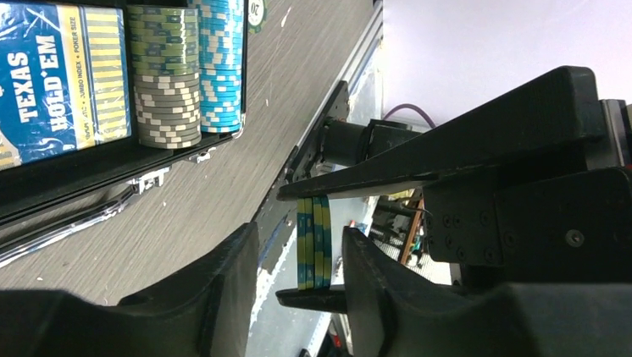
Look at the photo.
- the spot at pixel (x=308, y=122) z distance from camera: 50 cm
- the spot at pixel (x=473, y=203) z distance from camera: 16 cm
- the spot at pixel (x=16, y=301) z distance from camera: 3 cm
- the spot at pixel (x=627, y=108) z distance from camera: 12 cm
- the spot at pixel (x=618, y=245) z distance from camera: 10 cm
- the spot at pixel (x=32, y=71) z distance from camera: 15 cm
